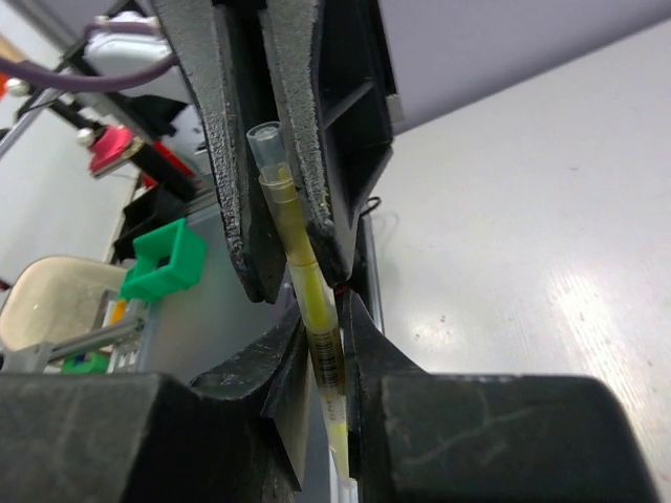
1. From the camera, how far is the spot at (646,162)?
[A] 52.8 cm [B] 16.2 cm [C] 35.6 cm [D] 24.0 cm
A
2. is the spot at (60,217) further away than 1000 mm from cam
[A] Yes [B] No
A
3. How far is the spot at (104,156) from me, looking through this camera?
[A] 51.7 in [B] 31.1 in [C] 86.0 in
A
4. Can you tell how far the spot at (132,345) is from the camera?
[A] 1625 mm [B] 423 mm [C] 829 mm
C
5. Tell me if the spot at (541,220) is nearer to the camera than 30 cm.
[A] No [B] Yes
A
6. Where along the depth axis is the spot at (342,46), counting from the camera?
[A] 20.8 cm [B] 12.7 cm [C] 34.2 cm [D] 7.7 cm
B
